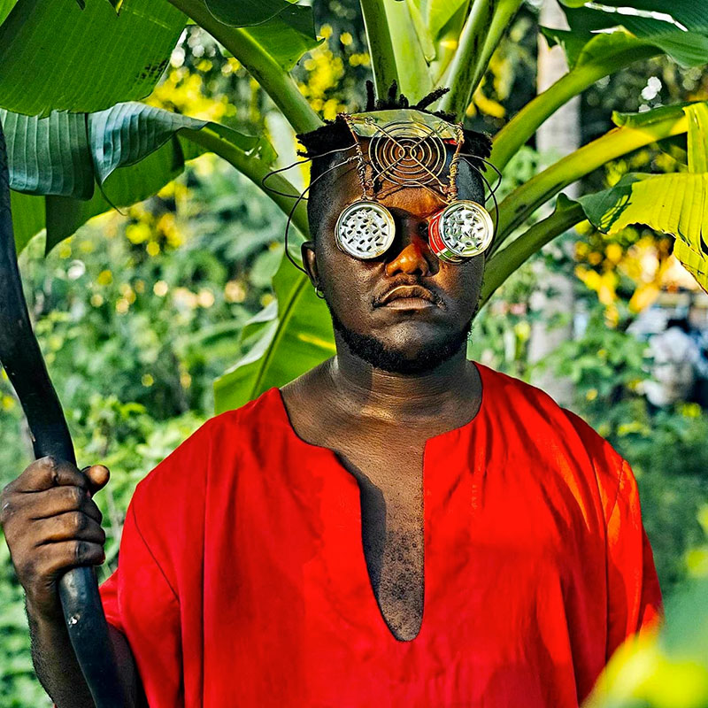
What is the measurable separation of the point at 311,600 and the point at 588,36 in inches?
66.5

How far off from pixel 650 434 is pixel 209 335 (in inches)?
92.1

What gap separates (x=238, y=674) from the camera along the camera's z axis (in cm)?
187

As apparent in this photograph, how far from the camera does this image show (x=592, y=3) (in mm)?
2697

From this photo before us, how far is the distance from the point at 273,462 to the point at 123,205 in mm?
1072

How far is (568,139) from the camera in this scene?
491 centimetres

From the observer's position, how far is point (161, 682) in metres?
1.87

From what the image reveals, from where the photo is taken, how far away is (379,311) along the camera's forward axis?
1.99m

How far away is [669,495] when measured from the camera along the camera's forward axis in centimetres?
599

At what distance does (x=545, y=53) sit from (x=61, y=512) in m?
4.12

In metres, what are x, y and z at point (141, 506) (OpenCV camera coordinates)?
(-0.43, 0.31, 1.99)

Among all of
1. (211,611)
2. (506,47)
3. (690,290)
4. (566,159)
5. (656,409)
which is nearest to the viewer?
(211,611)

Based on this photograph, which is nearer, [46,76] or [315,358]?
[46,76]

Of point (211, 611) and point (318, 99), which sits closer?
point (211, 611)

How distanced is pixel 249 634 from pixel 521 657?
518 mm

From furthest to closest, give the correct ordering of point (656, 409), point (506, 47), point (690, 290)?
point (690, 290)
point (656, 409)
point (506, 47)

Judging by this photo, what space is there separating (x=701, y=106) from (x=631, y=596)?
3.66ft

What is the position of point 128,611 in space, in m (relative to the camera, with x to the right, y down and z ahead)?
(-0.43, 0.49, 1.88)

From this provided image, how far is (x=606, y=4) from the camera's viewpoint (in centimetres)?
258

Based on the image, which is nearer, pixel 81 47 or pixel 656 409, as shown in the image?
pixel 81 47

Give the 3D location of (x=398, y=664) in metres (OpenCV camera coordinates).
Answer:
(0.08, 0.57, 1.83)

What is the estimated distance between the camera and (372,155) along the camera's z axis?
2.07 meters

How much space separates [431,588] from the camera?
75.1 inches
